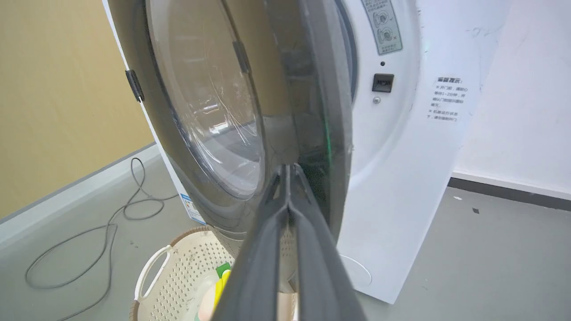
**Question:** What's the camera's distance to the point at (x=47, y=63)?
**Answer:** ~0.696 metres.

**Question:** What's the depth of the point at (x=404, y=104) in this frame?
**Answer:** ~0.259 metres.

**Question:** Not the pixel distance, the real one: how far is the point at (x=520, y=232) from the point at (x=84, y=273)?
**Answer:** ~1.266 metres.

